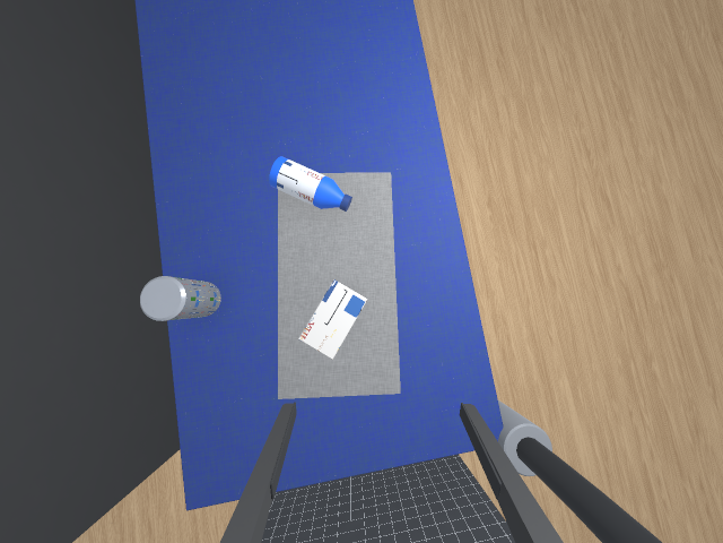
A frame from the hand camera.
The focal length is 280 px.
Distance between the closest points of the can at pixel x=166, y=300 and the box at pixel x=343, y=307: 189 millimetres
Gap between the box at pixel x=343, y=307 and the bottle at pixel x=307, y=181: 143 millimetres
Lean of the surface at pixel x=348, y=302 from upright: 90 degrees
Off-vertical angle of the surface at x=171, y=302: 90 degrees
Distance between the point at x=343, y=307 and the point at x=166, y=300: 278 millimetres
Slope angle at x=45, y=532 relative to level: 90 degrees
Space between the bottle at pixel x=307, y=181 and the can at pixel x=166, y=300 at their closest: 213 millimetres
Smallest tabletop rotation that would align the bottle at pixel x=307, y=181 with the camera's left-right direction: 24 degrees
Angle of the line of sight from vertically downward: 7 degrees
